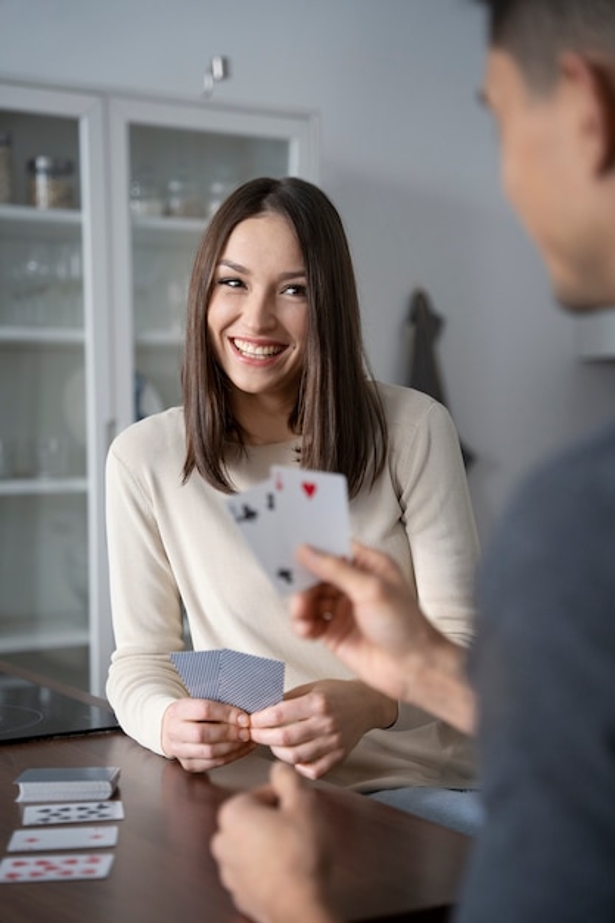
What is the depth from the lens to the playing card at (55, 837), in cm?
129.0
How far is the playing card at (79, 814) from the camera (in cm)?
137.4
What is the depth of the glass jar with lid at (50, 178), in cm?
370.9
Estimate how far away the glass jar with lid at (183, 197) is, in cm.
393.0
